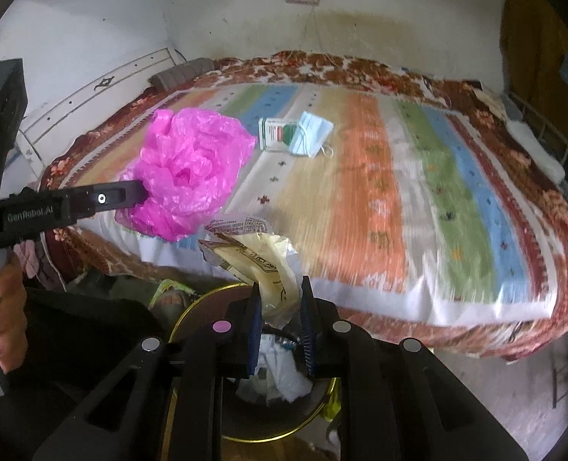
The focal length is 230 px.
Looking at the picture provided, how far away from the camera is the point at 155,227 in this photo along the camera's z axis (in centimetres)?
14.0

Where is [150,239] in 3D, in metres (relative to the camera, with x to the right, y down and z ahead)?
(-0.242, 0.016, 0.374)

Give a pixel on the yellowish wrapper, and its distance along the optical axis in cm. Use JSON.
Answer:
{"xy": [261, 267], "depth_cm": 11.7}

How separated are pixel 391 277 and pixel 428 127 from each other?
58.9 cm

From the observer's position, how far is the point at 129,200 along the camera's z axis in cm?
13.0

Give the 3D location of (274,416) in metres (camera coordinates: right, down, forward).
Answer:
(-0.016, 0.343, 0.328)

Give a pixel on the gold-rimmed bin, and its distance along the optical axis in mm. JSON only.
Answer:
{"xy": [192, 309], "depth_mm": 329}

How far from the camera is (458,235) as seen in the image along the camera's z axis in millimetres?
322

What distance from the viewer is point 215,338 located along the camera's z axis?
72mm

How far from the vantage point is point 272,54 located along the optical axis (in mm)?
1086

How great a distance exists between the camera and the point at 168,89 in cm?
99.8

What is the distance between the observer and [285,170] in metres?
0.444

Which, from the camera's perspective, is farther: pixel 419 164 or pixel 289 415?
pixel 419 164

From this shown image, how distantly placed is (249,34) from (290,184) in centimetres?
125.0

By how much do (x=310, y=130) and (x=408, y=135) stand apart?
0.326 m

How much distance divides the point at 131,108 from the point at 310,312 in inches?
49.70

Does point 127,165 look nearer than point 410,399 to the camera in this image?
No

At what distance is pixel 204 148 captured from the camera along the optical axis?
0.135 metres

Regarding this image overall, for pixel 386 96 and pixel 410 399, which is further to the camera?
pixel 386 96
